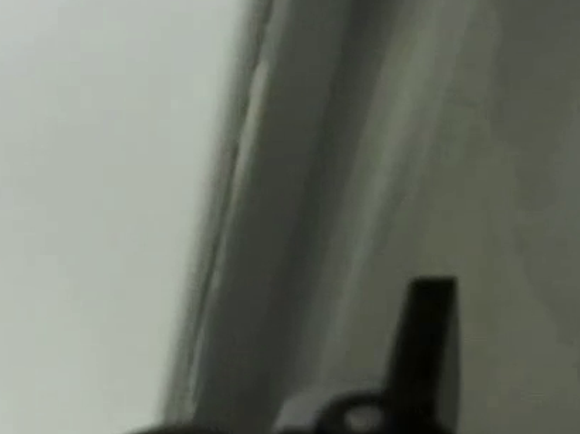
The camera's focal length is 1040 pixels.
Operator: Tell me how far into the scene the point at (x=548, y=159) sits, measured from the camera. A rough figure will do.
Robot: 0.36 m
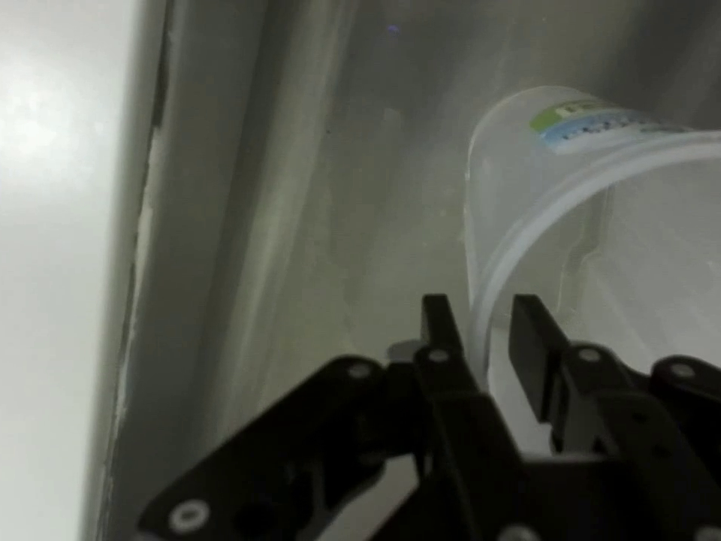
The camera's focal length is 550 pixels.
Operator: Tell me how far into the scene the point at (x=79, y=110) sits, measured from the camera. A rough figure will do.
Robot: 0.17 m
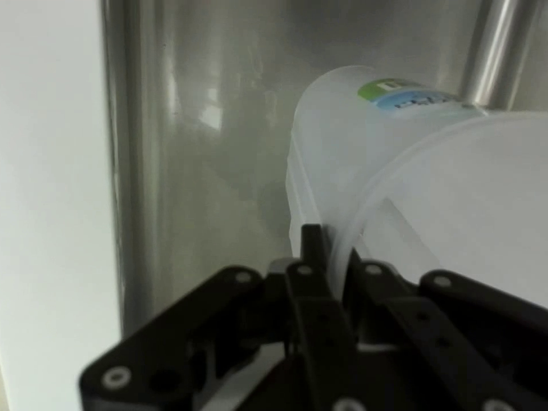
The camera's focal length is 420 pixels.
Operator: Tell me how far into the scene the steel sink at pixel (x=216, y=154) sits, measured from the camera. A rough figure will do.
Robot: 0.46 m
